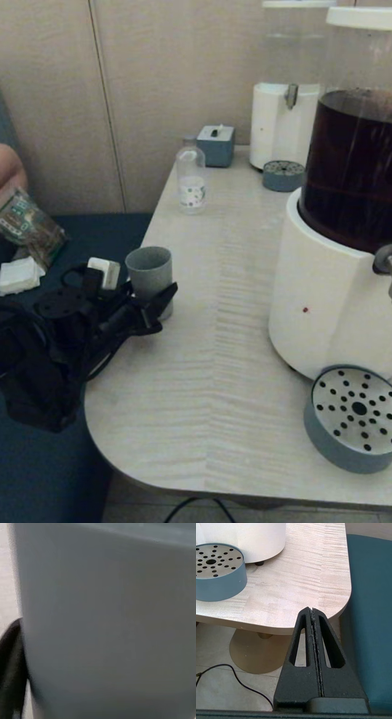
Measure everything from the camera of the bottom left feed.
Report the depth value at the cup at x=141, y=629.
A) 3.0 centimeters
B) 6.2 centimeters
B) 6.2 centimeters
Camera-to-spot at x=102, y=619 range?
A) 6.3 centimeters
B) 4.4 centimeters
A) 6.3 centimeters
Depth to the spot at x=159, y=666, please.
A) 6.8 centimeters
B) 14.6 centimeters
A) 6.8 centimeters
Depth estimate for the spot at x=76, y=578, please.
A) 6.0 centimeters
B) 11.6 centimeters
A) 6.0 centimeters
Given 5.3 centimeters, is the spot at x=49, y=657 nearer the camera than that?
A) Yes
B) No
B) No
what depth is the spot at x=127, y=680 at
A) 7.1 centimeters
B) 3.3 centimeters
A) 7.1 centimeters
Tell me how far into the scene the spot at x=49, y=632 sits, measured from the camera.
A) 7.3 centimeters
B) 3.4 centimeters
A) 7.3 centimeters
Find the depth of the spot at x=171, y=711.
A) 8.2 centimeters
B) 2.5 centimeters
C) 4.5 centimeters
A) 8.2 centimeters
